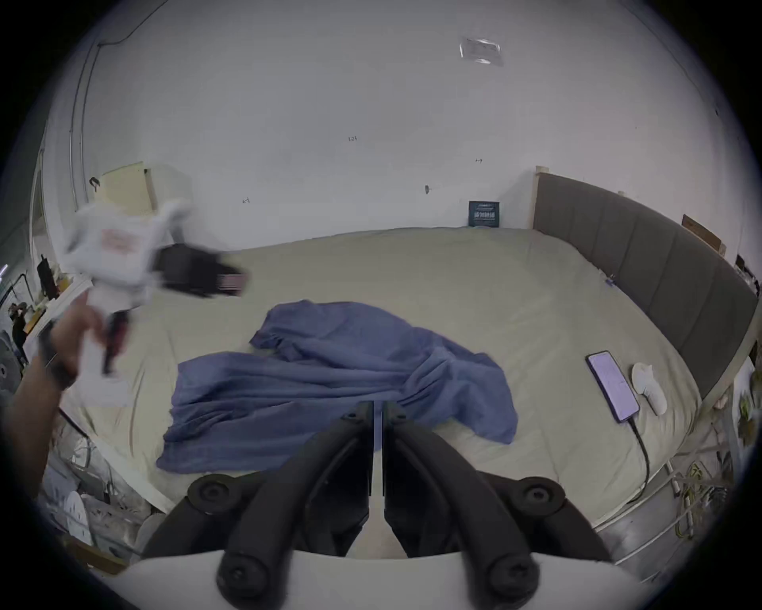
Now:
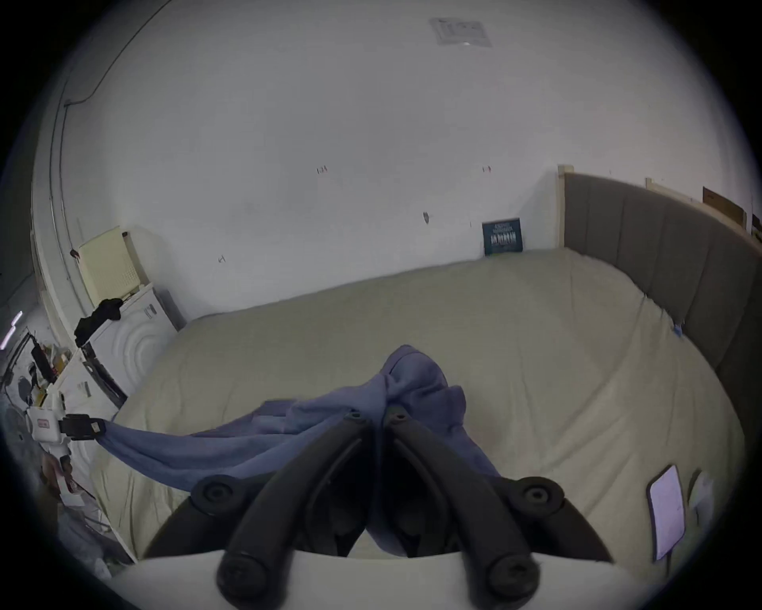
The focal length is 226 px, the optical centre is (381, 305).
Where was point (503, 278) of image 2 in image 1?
[479, 238]
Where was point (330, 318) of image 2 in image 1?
[346, 248]
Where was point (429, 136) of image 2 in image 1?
[439, 128]
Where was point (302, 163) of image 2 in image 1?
[336, 131]
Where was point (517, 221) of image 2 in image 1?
[497, 203]
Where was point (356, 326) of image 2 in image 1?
[369, 253]
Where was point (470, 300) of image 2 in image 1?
[453, 245]
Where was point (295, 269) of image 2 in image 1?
[313, 215]
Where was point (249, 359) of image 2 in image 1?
[277, 271]
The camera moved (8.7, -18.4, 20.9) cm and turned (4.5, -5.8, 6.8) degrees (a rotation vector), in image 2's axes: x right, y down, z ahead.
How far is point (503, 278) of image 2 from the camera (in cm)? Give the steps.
Same point in image 1: (479, 238)
Lens distortion: too large to triangulate
Estimated depth ≈ 62.0 cm
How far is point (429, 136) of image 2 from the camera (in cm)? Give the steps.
Same point in image 1: (439, 128)
Lens distortion: too large to triangulate
Estimated depth ≈ 65.5 cm
